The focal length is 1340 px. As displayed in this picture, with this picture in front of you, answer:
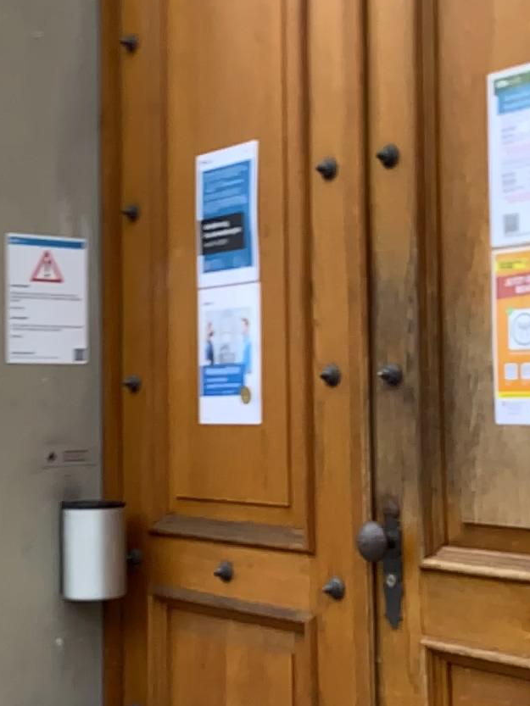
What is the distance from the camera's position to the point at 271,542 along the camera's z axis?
274 cm

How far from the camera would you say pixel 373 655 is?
2.45 m

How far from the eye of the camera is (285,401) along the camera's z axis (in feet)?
8.90

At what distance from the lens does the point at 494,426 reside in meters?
2.32

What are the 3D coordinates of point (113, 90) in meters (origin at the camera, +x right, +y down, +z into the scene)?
(-0.36, -0.62, 3.14)

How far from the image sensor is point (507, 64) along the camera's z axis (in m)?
2.28

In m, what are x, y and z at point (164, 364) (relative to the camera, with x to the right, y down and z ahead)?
(-0.23, 0.02, 3.03)

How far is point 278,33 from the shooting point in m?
2.73

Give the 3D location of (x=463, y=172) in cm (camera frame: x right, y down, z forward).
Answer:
(35, -32, 239)

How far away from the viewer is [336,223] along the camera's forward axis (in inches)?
103

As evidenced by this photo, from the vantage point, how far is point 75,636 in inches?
122

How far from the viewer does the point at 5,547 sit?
302 centimetres
